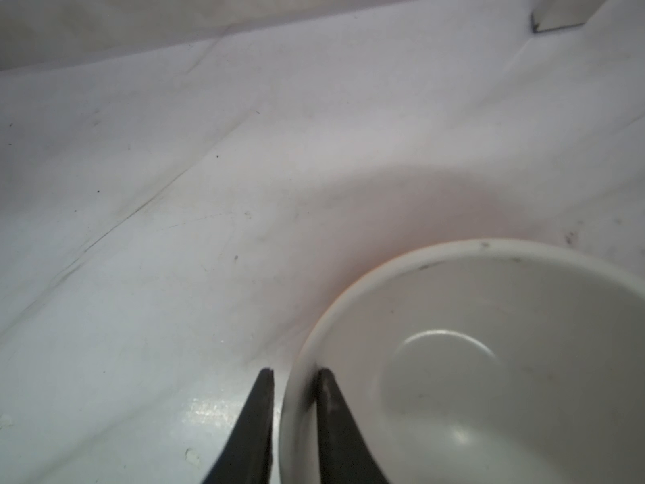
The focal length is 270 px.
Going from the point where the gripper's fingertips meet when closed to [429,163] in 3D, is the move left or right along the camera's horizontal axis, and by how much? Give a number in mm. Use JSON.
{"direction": "right", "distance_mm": 63}

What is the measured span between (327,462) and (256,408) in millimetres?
22

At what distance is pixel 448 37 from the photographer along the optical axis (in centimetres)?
13.7

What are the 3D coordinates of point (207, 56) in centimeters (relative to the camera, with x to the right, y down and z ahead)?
(-7.1, -10.6, 15.3)

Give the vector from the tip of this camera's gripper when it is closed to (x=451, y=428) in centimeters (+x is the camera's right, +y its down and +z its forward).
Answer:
(6.1, 2.1, 1.9)

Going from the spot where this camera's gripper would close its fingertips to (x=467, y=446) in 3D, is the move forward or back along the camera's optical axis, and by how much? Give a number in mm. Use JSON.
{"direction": "forward", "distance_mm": 18}

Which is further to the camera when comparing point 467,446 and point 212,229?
point 212,229

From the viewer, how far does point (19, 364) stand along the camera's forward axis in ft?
0.522

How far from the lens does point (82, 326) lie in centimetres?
15.5

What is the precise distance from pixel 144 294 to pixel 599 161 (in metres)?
0.233

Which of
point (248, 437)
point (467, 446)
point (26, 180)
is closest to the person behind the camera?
point (248, 437)

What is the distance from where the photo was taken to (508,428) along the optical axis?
0.363 ft

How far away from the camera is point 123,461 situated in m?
0.148

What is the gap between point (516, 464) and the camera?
0.109m

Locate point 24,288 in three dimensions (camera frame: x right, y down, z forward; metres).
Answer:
(-0.202, 0.030, 0.162)

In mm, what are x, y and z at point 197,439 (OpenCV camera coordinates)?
(-68, 100, 144)

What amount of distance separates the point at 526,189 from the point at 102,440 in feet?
0.842

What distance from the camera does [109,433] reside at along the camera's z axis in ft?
0.491

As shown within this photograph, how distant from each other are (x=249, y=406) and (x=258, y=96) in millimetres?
142

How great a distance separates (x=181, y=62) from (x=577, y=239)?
0.222 metres

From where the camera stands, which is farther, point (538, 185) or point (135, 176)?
point (135, 176)

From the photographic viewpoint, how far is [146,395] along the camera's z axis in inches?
5.83

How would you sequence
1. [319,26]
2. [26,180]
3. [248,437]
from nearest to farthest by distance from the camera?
[248,437] → [319,26] → [26,180]

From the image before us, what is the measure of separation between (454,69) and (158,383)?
221mm

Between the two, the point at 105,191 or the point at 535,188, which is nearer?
the point at 535,188

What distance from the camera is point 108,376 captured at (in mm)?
151

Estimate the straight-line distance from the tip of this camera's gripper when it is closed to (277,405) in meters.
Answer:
0.055
